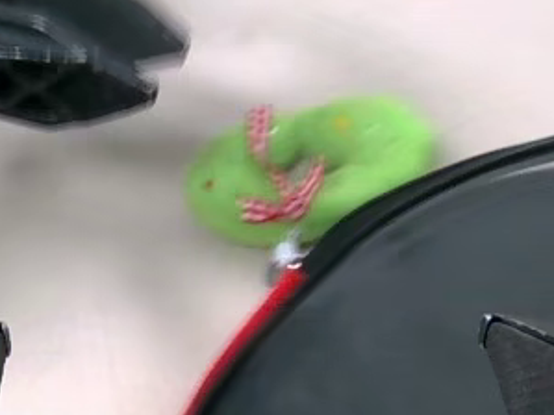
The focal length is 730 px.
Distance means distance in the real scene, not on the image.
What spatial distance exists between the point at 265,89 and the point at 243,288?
9.1 centimetres

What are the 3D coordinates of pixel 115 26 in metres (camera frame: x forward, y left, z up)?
(0.194, 0.043, 0.048)

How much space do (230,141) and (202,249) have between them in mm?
39

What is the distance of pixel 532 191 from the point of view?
227 mm

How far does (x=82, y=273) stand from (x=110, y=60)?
105mm

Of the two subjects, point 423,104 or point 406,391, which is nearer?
point 406,391

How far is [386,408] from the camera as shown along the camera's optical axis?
0.613 ft

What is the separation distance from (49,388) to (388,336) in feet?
0.344

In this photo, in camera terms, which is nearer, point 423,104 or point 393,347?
point 393,347

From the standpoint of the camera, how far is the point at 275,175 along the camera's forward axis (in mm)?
246

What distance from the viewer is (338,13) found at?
0.313 m

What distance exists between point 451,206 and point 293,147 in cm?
5.4

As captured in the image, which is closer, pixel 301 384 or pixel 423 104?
pixel 301 384

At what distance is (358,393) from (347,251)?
45 millimetres

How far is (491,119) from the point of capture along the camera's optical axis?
0.258 metres

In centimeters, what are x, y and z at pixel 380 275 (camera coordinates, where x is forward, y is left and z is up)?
(21.5, -2.9, -2.0)

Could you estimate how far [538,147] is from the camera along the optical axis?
236mm

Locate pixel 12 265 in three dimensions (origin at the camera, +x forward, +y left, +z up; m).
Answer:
(0.258, 0.097, -0.021)

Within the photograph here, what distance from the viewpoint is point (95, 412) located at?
0.693 ft

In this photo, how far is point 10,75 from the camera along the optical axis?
167 mm

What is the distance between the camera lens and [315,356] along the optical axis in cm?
19.8
